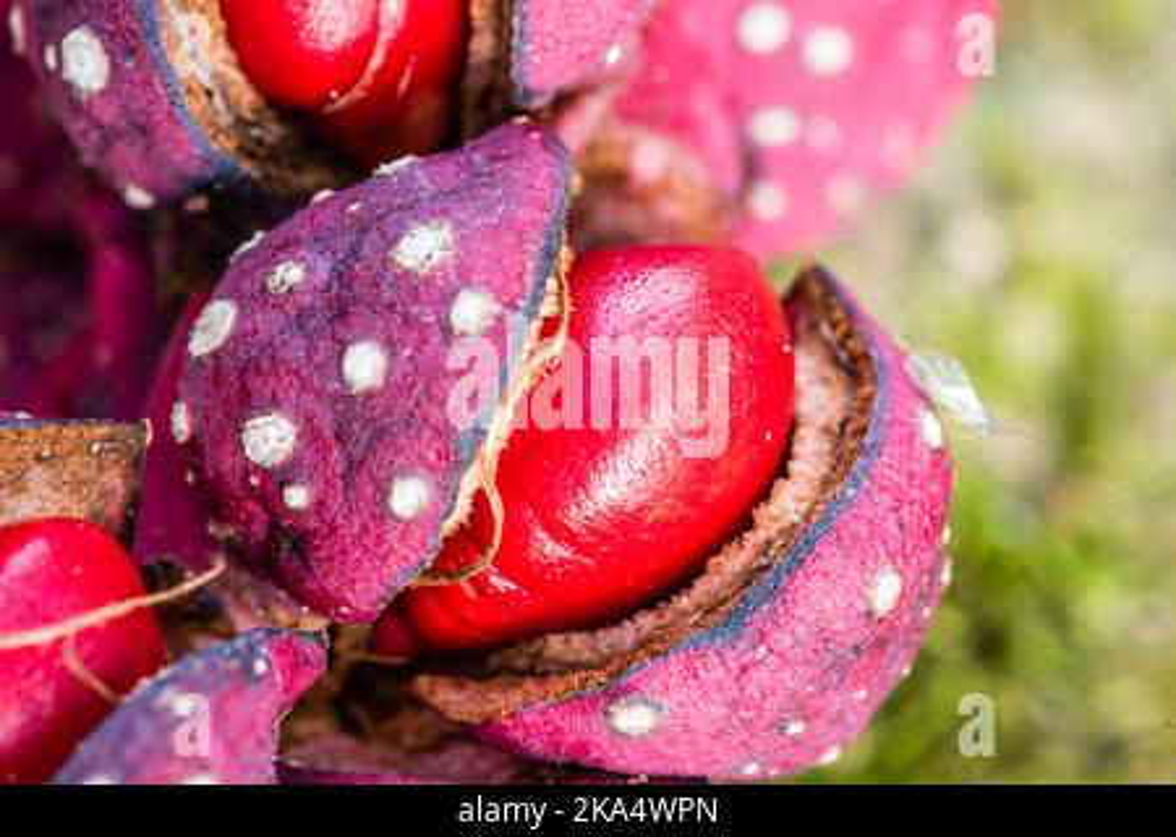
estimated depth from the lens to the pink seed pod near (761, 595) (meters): 0.06
